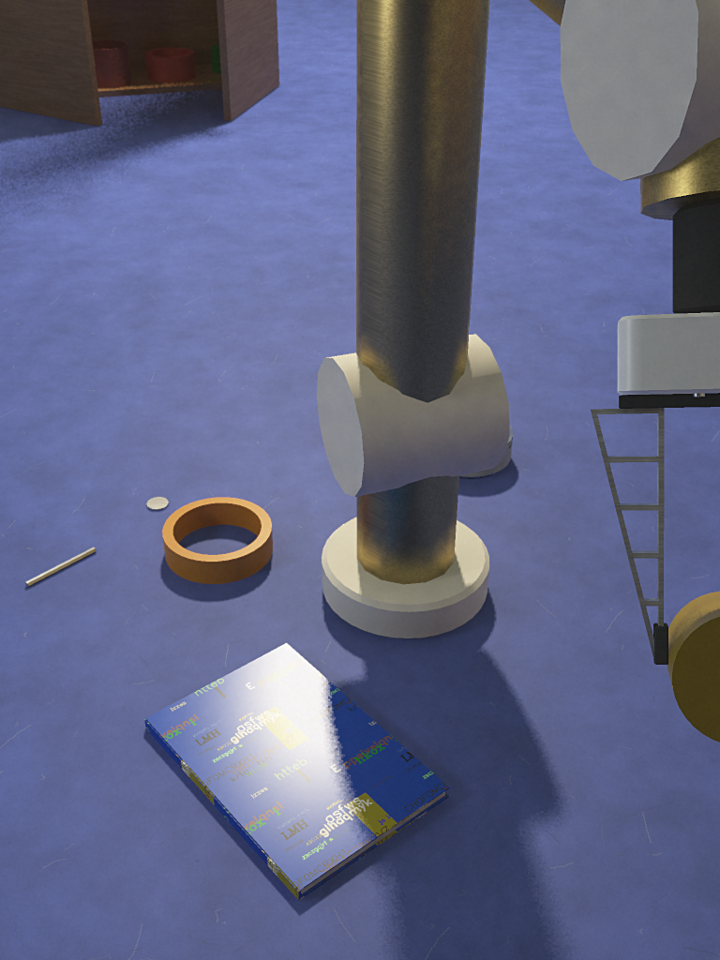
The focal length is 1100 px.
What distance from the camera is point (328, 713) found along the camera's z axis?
0.78 m

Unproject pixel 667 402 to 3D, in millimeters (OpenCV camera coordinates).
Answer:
(134, -34, 477)

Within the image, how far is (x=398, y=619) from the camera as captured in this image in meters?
0.85

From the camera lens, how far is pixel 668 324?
460mm

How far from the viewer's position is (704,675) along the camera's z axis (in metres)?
0.47

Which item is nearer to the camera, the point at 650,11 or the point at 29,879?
the point at 650,11

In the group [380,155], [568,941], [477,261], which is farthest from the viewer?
[477,261]

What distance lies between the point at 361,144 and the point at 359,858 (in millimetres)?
452

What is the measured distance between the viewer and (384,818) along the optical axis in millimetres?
705

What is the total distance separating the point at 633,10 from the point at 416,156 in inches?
9.65

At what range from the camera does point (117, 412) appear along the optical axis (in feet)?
3.79

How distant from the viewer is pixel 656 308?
4.505 ft

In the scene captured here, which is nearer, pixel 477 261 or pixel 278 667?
pixel 278 667

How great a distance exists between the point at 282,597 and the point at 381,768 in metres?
0.21

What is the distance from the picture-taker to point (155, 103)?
85.16 inches

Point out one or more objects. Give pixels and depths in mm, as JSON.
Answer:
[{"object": "coin", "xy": [157, 503], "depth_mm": 1011}]

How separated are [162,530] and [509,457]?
0.34 meters

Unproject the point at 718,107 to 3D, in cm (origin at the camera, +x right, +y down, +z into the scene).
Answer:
(14.0, -14.5, 42.8)
